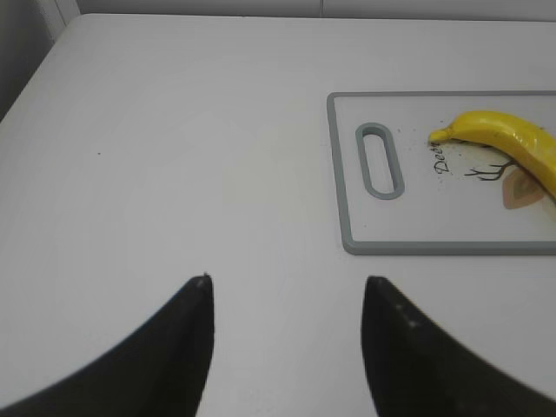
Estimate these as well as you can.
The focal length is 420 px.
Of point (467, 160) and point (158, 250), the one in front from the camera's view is point (158, 250).
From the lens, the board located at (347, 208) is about 41 centimetres away.
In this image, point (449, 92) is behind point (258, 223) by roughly 11 centimetres.
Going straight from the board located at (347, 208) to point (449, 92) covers 23 centimetres.
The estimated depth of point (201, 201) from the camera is 43 centimetres.
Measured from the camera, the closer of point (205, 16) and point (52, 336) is point (52, 336).
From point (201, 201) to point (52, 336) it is 17 centimetres.
